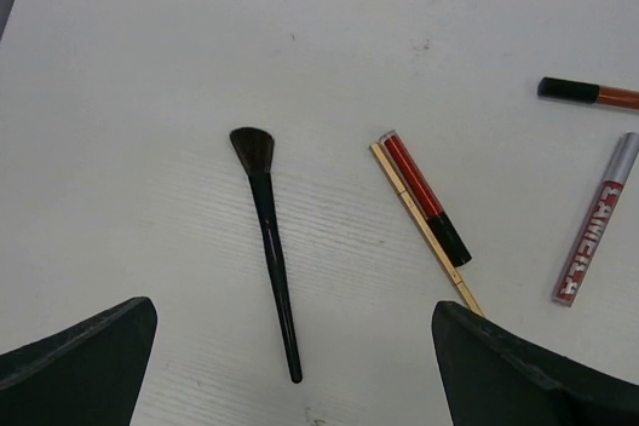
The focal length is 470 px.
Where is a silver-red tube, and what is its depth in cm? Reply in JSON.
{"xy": [593, 239], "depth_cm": 32.1}
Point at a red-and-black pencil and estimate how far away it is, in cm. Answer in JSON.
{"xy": [425, 199], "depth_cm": 32.0}
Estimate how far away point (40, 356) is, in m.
0.094
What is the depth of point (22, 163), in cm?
32.0
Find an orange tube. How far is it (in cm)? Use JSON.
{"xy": [612, 95], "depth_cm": 32.8}
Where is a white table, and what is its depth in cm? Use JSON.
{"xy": [148, 102], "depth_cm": 32.6}
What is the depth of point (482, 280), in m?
0.327
